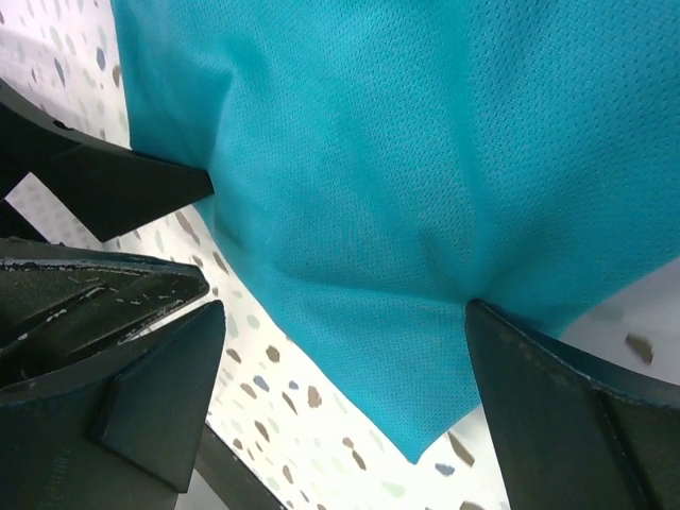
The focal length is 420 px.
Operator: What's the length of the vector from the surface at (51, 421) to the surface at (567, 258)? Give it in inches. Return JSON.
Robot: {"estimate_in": 5}
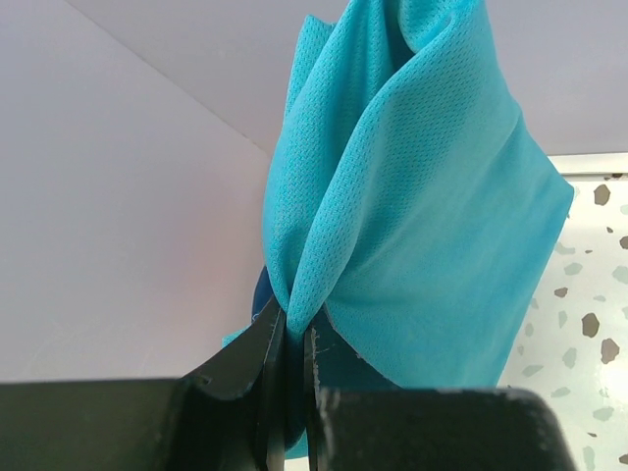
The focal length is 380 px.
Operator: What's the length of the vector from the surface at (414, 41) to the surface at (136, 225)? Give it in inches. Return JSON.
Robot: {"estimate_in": 15}
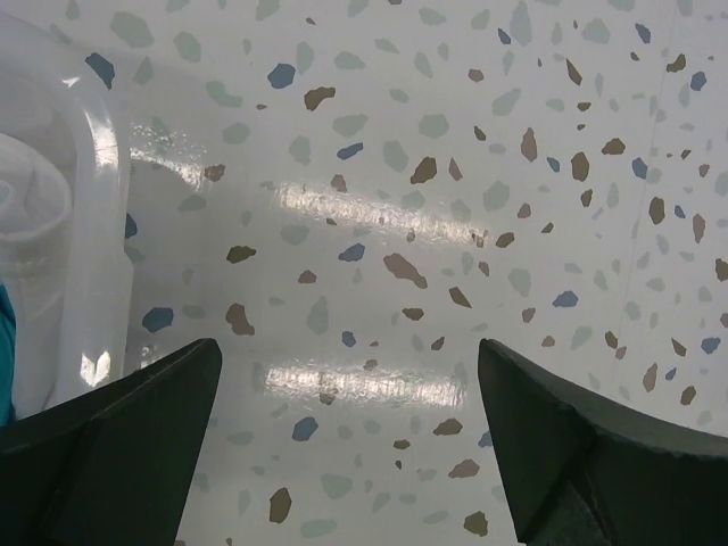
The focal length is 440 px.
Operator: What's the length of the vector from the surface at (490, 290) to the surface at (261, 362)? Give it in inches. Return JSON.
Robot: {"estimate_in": 6}
